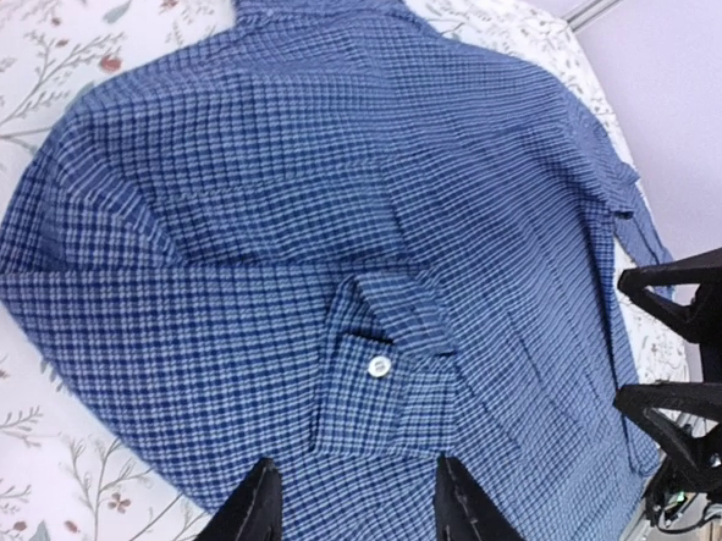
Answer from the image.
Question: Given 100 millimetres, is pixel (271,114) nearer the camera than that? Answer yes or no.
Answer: no

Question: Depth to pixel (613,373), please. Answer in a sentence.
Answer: I'd estimate 410 millimetres.

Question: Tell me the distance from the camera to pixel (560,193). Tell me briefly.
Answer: Somewhere near 422 millimetres.

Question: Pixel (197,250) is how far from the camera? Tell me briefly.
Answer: 217 millimetres, roughly.

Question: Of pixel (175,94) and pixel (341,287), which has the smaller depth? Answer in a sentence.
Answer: Pixel (175,94) sits closer.

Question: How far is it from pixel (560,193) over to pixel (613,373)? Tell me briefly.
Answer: Looks like 215 millimetres.

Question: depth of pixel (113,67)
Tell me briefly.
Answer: 217 millimetres.

